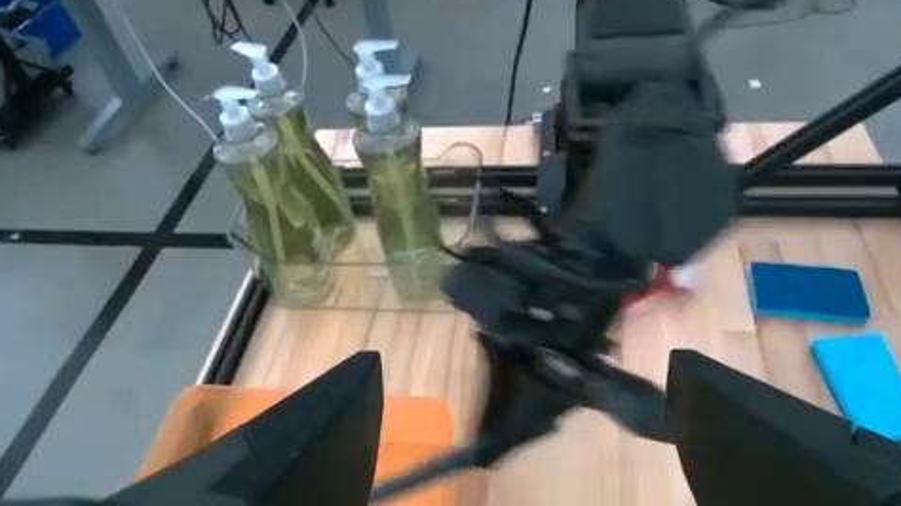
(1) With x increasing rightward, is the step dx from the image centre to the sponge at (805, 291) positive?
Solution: yes
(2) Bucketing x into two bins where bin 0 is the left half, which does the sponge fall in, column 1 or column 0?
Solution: column 1
